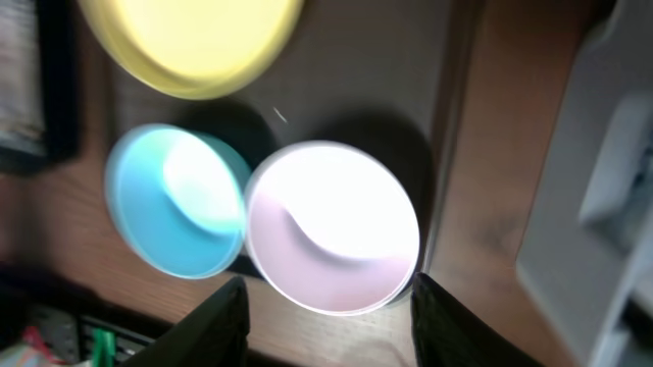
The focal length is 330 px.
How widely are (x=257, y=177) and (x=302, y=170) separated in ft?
0.121

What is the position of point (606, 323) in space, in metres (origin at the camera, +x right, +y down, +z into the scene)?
(0.119, 0.060, 0.138)

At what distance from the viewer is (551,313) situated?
181 millimetres

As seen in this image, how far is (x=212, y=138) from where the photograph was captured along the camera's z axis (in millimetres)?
277

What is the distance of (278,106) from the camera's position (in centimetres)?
25.9

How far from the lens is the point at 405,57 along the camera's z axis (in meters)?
0.225

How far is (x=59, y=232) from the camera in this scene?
36.7 centimetres

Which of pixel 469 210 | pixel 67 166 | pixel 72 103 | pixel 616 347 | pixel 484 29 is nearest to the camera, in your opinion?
pixel 616 347

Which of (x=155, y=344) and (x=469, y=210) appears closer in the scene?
(x=155, y=344)

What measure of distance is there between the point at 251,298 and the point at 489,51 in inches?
10.96

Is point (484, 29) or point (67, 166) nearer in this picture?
point (484, 29)

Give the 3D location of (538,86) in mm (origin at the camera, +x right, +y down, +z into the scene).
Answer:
(137, -61, 210)

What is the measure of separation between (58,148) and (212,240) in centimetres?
16.9

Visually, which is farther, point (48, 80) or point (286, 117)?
point (48, 80)

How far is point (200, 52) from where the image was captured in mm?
266

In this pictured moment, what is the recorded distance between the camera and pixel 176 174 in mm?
293

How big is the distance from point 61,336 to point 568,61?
547mm

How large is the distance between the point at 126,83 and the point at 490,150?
0.307 metres

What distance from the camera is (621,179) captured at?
0.147 m

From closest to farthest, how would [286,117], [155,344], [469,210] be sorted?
1. [155,344]
2. [469,210]
3. [286,117]

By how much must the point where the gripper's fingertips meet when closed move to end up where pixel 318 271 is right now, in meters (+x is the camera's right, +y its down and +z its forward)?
(-0.003, 0.030, 0.146)

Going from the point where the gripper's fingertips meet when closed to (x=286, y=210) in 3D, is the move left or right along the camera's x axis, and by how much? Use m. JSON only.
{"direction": "left", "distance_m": 0.028}

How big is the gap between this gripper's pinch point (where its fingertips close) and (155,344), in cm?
4.7

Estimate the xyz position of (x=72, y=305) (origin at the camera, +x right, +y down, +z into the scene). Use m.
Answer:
(-0.287, 0.141, 0.375)

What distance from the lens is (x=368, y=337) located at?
0.934 feet

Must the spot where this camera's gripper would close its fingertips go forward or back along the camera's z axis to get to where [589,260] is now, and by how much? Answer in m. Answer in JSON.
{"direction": "forward", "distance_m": 0.060}

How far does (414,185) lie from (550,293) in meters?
0.103
